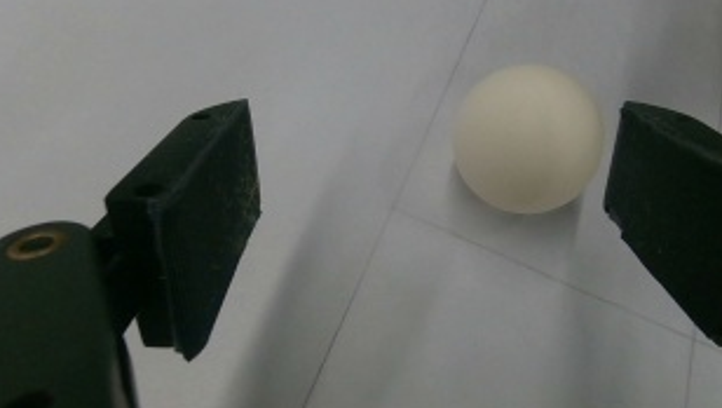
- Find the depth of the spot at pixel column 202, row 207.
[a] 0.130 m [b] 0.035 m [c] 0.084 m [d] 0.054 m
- c
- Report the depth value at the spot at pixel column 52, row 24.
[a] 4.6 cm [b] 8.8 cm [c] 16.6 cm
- c
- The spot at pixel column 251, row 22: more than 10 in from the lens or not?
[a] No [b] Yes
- a
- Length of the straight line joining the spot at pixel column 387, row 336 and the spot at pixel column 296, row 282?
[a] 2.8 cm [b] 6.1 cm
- a
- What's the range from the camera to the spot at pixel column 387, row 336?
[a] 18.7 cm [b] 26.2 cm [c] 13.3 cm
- c
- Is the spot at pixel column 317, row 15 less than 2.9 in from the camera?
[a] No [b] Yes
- a
